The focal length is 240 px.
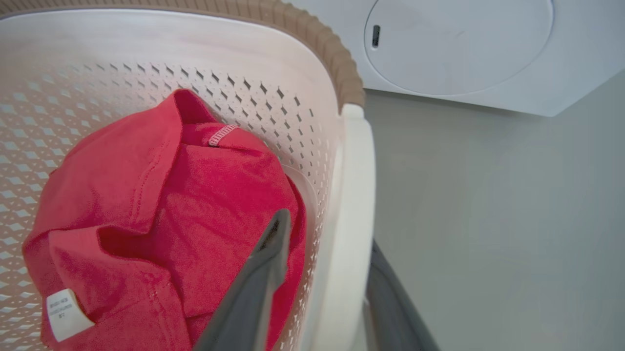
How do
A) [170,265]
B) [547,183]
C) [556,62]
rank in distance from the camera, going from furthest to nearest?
[547,183] > [556,62] > [170,265]

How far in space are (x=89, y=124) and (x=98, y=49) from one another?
0.246 ft

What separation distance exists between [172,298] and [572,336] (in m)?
0.35

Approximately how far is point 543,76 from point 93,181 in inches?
14.74

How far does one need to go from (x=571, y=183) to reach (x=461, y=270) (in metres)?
0.16

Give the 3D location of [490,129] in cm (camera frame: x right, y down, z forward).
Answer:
(21.8, -7.9, 29.0)

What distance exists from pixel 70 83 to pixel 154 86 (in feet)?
0.21

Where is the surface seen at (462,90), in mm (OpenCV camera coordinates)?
(162, -112, 257)

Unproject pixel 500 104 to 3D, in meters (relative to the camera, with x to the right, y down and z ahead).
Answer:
(0.208, -0.100, 0.260)

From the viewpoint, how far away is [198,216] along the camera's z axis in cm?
15.1

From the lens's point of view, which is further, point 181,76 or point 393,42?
point 393,42

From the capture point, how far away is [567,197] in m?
0.25

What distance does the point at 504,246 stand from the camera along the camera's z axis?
0.820 ft

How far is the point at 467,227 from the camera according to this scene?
0.862 ft

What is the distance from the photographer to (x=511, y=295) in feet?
0.77

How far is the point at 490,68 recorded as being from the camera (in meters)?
0.22

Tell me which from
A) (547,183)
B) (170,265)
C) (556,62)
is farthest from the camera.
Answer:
(547,183)

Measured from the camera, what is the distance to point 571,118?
0.879 feet

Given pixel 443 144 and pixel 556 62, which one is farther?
pixel 443 144

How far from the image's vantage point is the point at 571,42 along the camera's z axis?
6.85 inches

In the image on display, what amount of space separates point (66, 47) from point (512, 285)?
42.8 centimetres

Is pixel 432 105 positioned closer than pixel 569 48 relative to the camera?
No

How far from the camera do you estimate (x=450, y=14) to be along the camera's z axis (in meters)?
0.18
